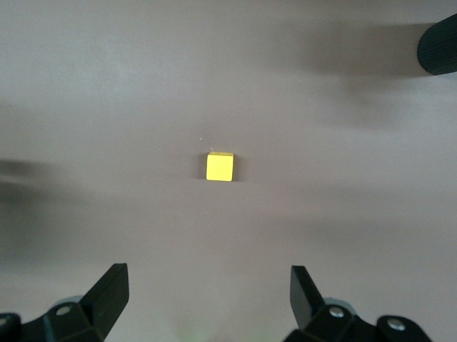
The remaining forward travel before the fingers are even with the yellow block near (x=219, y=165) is 14.7 in.
